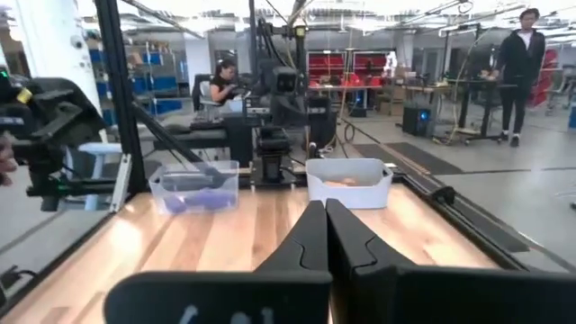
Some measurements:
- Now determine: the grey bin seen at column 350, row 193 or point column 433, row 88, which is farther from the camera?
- point column 433, row 88
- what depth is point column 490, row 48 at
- 4.43 m
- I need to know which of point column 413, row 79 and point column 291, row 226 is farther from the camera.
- point column 413, row 79
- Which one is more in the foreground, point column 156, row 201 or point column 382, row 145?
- point column 156, row 201
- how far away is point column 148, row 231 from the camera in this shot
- 0.59 m
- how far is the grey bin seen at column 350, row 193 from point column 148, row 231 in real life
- 0.44 m
